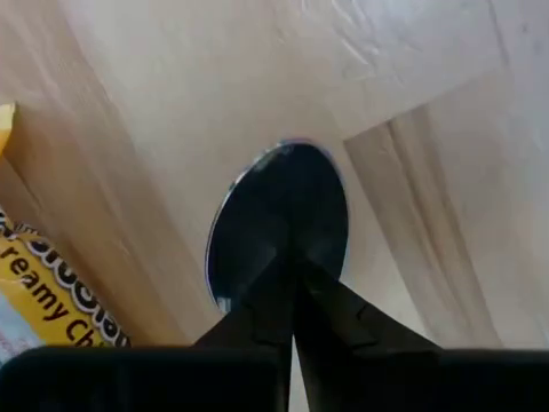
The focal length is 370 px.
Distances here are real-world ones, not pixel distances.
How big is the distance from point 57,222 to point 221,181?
0.174ft

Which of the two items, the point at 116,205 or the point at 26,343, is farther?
the point at 116,205

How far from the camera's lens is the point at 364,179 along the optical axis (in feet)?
0.339

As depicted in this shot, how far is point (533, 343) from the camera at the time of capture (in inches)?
4.61

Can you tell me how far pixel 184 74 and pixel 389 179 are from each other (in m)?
0.061

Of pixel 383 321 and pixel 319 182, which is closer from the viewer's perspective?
pixel 383 321

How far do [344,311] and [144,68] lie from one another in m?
0.078

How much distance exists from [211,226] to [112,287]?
4.0cm

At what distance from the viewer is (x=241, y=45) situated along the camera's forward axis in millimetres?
94

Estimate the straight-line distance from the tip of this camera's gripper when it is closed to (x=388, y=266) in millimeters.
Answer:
28

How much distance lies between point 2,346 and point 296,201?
0.271 feet

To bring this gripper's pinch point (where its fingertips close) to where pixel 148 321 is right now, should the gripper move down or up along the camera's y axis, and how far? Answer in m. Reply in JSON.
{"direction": "down", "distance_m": 0.019}

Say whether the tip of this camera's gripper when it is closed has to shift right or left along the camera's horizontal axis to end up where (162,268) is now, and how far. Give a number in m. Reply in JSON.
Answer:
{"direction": "left", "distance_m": 0.040}

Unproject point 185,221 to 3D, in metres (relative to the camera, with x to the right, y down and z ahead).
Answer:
(-0.026, 0.005, 0.109)

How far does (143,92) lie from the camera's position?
0.098 meters

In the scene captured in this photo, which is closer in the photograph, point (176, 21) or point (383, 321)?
point (383, 321)

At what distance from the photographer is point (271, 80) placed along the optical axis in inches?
3.79

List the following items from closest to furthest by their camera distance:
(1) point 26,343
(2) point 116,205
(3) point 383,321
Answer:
(3) point 383,321
(1) point 26,343
(2) point 116,205

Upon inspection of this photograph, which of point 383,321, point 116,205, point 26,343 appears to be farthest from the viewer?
point 116,205

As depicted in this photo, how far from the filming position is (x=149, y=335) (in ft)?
0.401

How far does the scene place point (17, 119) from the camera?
0.334ft

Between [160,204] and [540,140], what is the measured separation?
104 millimetres

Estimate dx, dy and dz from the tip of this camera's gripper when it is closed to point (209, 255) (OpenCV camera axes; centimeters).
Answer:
(-2.5, -0.4, 0.2)

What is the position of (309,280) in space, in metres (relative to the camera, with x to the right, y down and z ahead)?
(0.008, 0.017, 0.086)

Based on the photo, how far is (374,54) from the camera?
0.094m

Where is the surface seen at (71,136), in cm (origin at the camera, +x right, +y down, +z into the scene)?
(-5.8, -2.0, 10.3)

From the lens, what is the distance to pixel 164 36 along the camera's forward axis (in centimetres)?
9.4
